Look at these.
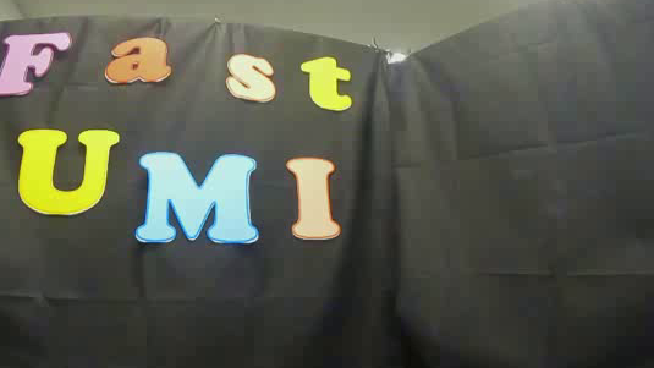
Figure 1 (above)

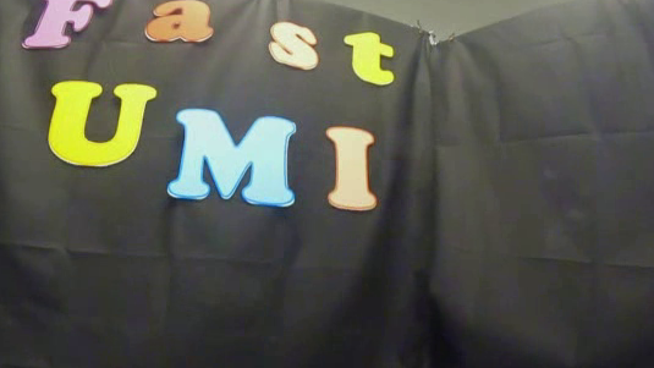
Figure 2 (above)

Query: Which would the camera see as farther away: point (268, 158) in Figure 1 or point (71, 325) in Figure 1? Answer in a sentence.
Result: Comparing point (71, 325) in Figure 1 and point (268, 158) in Figure 1, the more distant object is point (268, 158) in Figure 1.
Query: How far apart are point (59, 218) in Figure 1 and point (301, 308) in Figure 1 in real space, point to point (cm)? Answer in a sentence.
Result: Measured in 3D, the distance from point (59, 218) in Figure 1 to point (301, 308) in Figure 1 is 80.3 cm.
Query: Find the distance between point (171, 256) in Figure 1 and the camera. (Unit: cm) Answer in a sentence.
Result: The range from the camera to point (171, 256) in Figure 1 is 106.2 cm.
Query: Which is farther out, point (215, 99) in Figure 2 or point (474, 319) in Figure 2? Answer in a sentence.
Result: Comparing point (215, 99) in Figure 2 with point (474, 319) in Figure 2, the object at greater depth is point (215, 99) in Figure 2.
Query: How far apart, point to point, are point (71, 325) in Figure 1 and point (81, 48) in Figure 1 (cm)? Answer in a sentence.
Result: The real-world distance between point (71, 325) in Figure 1 and point (81, 48) in Figure 1 is approximately 118.1 cm.
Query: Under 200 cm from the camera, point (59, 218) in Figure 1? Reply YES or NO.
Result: YES.
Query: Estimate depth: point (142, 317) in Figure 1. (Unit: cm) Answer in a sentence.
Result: Measured from the camera, point (142, 317) in Figure 1 is 95.4 cm away.
